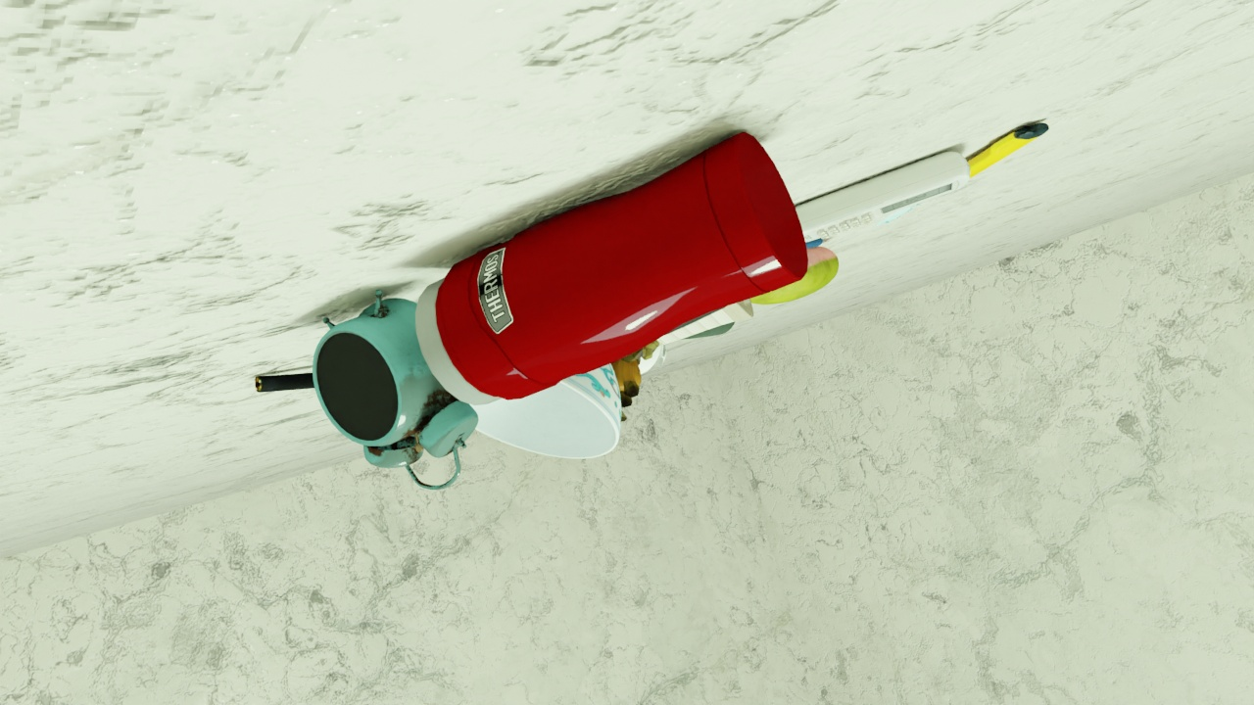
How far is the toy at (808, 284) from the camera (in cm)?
91.5
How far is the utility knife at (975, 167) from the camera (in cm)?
73.6
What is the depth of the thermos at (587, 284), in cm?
48.1
